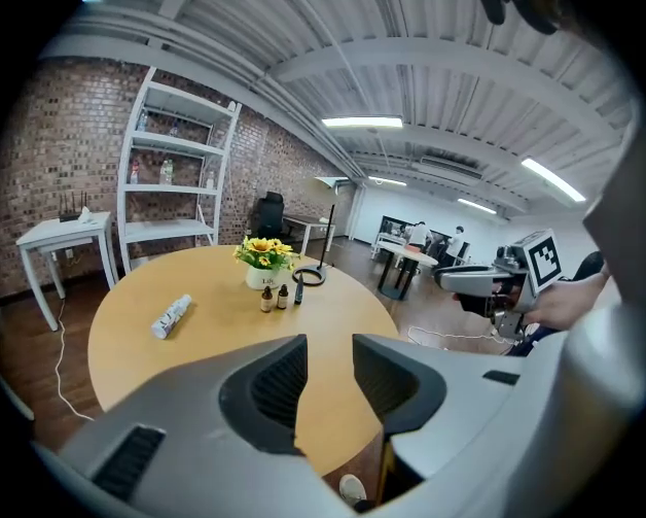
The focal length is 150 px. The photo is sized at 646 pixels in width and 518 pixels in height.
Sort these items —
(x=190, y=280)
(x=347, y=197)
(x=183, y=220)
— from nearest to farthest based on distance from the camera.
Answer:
(x=190, y=280) < (x=183, y=220) < (x=347, y=197)

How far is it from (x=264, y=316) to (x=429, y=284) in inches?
160.48

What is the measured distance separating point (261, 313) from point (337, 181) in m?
0.57

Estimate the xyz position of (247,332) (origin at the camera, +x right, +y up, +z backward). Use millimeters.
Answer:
(-189, -183, -349)

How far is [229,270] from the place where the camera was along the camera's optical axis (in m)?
0.60

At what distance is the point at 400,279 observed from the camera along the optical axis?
2.66 meters

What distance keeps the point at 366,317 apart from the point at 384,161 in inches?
187.36

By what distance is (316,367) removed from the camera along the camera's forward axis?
0.31 m

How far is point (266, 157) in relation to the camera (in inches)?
91.72

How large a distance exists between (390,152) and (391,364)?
4765 millimetres

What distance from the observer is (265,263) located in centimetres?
46.6

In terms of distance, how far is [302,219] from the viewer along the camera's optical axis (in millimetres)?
3025

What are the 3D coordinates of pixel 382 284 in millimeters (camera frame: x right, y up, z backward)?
(996, -438, -2506)

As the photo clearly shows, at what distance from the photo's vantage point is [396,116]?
1349 millimetres

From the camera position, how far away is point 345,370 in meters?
0.31

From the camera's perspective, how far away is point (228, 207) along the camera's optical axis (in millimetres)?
2131

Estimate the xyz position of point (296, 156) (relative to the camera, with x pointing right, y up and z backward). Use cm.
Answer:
(-56.0, 215.4, -287.1)

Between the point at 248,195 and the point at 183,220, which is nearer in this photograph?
the point at 183,220

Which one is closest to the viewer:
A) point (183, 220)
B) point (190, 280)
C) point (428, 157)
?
point (190, 280)

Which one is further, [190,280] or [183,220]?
[183,220]

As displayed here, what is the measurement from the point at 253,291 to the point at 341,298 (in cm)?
33.2

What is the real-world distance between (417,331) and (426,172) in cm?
351.5

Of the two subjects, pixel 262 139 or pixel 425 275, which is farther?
pixel 425 275
